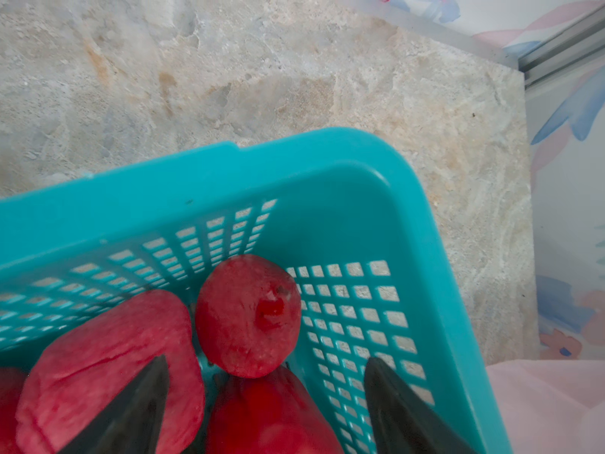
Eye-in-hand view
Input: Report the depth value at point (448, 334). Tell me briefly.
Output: Relative to the camera, point (448, 334) sits at a depth of 99 mm.
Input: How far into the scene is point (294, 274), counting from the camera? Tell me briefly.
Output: The camera sees point (294, 274) at a depth of 170 mm.
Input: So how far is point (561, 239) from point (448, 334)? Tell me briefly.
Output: Point (561, 239) and point (448, 334) sit about 321 mm from each other.
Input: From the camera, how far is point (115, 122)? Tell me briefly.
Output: The distance between the lens and point (115, 122) is 153 mm.
